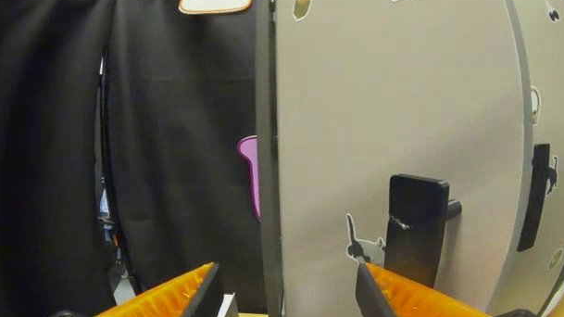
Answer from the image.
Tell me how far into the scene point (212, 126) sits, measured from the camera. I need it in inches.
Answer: I'd say 26.3 in.
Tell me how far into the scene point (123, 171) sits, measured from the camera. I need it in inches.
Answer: I'd say 25.5 in.
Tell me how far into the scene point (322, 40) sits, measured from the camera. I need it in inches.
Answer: I'd say 8.9 in.
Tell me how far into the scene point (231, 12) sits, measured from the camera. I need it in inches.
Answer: I'd say 23.9 in.
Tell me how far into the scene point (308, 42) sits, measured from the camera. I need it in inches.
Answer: I'd say 9.6 in.
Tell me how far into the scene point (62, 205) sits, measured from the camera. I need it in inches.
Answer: I'd say 20.5 in.
